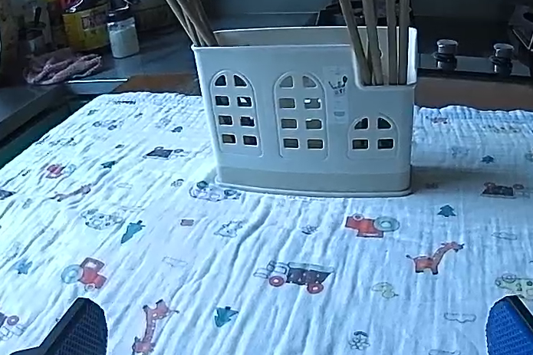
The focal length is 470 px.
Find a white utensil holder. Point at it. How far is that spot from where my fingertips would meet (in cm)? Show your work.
Where the fingertips would meet: at (296, 300), depth: about 12.9 cm
White utensil holder: at (296, 123), depth: about 41.1 cm
Forward = object depth - fingertip depth = 41.1 - 12.9 = 28.2 cm
Right of the fingertips: about 0.2 cm
Down from the fingertips: about -7.7 cm
Total distance = sqrt(forward^2 + right^2 + down^2) = sqrt(28.2^2 + 0.2^2 + (-7.7)^2) = 29.2 cm
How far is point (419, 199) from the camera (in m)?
0.422
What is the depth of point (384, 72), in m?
0.371
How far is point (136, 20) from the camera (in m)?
1.120
